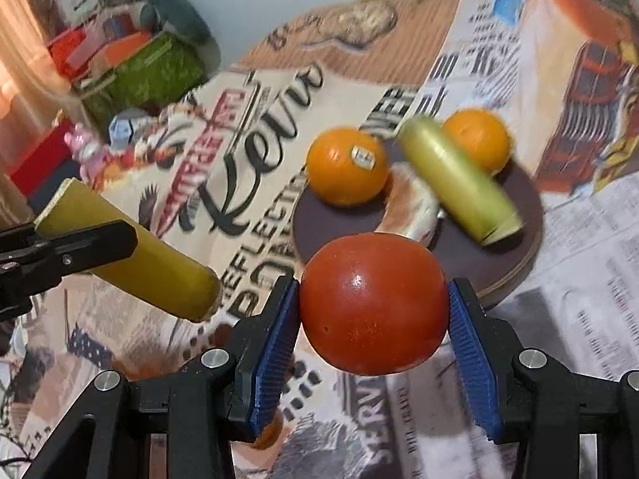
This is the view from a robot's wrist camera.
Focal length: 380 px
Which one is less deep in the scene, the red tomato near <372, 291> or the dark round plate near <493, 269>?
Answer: the red tomato
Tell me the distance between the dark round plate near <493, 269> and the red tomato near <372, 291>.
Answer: 0.157 meters
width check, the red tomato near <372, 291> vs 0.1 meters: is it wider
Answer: no
